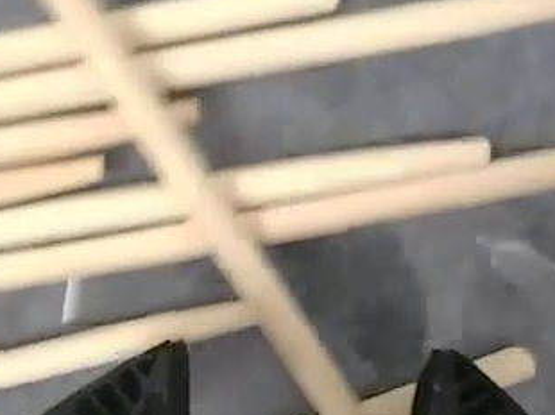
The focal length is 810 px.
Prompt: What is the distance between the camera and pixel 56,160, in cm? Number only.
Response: 12.5

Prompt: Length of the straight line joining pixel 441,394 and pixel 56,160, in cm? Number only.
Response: 6.7

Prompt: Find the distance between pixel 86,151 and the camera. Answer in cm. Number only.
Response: 12.4

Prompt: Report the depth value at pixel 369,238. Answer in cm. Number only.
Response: 13.2

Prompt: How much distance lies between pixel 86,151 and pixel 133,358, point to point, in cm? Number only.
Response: 3.3

